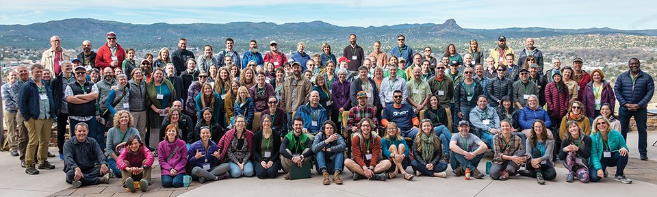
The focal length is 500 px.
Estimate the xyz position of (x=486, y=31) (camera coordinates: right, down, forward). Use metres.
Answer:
(15.39, -6.55, 48.94)

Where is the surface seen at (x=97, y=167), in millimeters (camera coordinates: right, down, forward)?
(-3117, 928, 6797)

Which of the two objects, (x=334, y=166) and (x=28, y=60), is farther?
(x=28, y=60)

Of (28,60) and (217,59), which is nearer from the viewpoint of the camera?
(217,59)

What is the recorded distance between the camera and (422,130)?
24.1 ft

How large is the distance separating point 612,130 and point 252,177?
5.06 m

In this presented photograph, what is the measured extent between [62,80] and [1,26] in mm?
25994

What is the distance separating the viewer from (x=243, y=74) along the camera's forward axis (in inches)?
340

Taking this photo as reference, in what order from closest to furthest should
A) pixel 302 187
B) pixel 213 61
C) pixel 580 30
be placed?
pixel 302 187
pixel 213 61
pixel 580 30

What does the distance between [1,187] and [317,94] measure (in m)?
4.54

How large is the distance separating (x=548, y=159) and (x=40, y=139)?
7328mm

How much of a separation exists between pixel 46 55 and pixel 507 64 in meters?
8.76

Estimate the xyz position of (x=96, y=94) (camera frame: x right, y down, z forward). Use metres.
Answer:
(-3.56, -0.07, 7.71)

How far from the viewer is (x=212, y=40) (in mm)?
30609

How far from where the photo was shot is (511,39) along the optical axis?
107ft

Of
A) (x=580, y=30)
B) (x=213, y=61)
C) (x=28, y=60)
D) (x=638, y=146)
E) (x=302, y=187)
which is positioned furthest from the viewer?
(x=580, y=30)

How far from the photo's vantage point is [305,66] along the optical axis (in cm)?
1083

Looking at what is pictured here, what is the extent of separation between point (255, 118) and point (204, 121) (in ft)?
3.04

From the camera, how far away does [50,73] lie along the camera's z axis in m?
9.10

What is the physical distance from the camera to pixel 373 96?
8.77 meters

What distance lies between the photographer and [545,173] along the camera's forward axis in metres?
7.00

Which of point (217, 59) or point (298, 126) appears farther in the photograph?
point (217, 59)

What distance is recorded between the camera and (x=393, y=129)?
23.8ft
